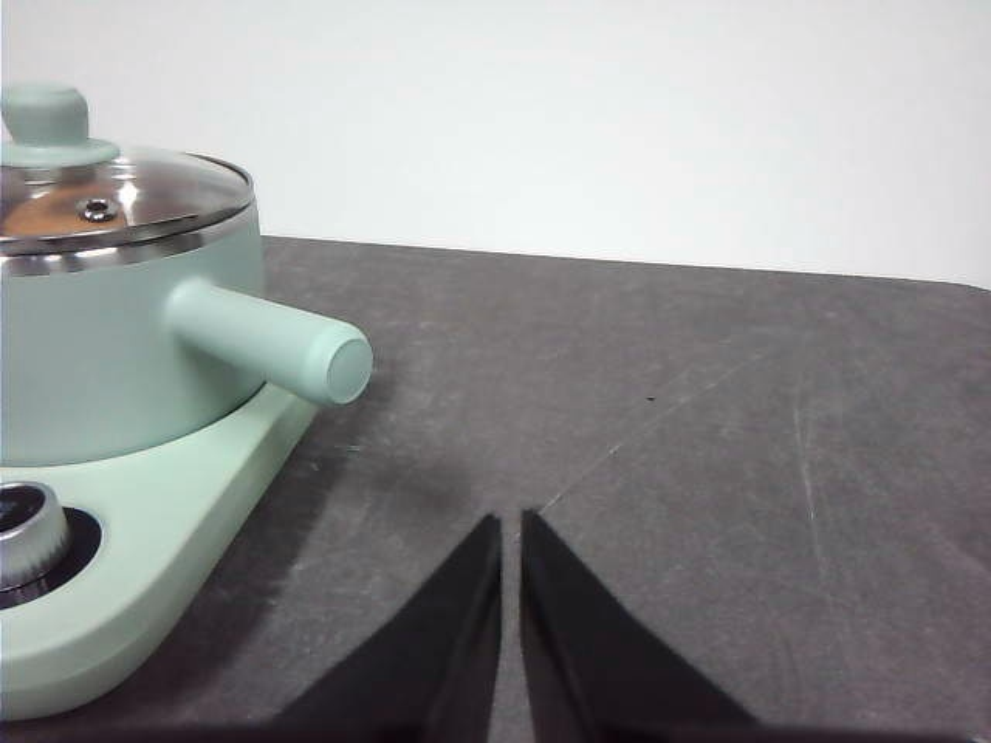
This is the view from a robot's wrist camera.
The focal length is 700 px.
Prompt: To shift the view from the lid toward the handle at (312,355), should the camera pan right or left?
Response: Right

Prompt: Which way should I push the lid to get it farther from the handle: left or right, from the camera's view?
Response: Left

